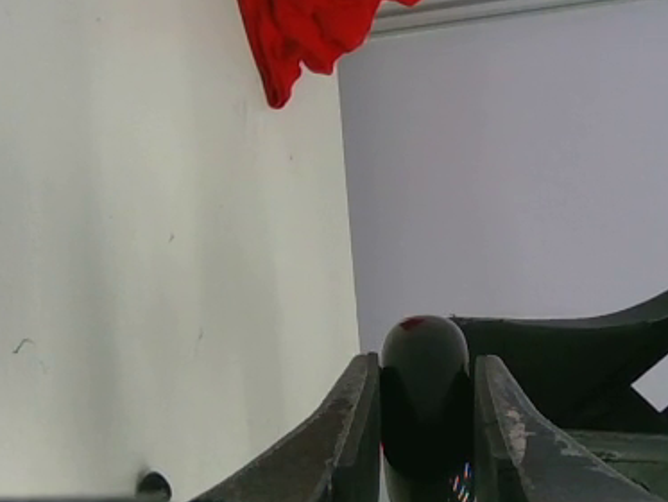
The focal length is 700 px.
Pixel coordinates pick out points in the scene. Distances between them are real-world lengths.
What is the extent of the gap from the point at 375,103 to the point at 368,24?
25.0 centimetres

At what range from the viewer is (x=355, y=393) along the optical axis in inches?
4.70

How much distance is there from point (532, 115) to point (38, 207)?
61.2cm

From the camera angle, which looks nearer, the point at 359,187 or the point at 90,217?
the point at 90,217

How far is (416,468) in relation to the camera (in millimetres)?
137

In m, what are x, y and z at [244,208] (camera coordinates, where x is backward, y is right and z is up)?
(-0.475, -0.057, 0.027)

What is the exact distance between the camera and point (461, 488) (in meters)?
0.138

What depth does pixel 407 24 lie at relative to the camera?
2.668 ft

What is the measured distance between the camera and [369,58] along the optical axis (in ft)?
2.742

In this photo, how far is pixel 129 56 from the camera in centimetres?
35.8

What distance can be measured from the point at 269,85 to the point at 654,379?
0.502m

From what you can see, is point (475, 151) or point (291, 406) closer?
point (291, 406)

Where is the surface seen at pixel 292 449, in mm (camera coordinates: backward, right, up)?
(-96, -5, -27)

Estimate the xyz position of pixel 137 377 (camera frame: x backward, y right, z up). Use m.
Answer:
(-0.329, -0.088, -0.057)

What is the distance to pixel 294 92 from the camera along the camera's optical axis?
0.613 meters

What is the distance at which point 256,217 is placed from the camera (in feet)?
1.623

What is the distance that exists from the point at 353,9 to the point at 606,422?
1.303ft

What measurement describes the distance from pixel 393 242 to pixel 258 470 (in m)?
0.723

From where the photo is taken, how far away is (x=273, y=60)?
1.759 ft

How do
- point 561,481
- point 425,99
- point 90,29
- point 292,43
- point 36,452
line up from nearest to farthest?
point 561,481, point 36,452, point 90,29, point 292,43, point 425,99

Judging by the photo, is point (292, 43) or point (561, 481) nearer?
point (561, 481)

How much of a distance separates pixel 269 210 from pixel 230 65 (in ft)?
0.340

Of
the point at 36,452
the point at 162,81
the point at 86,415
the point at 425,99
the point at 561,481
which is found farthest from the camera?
the point at 425,99
